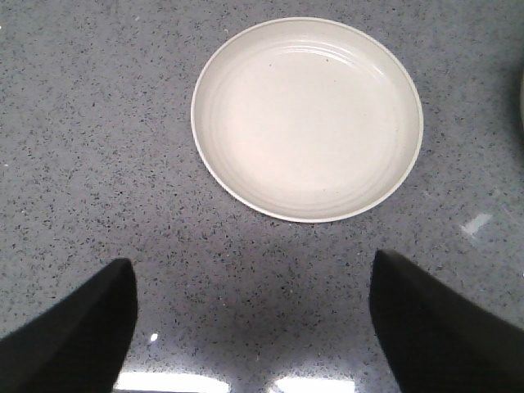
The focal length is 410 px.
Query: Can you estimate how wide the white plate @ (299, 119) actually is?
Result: 19.3cm
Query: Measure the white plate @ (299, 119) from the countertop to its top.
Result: 2.6cm
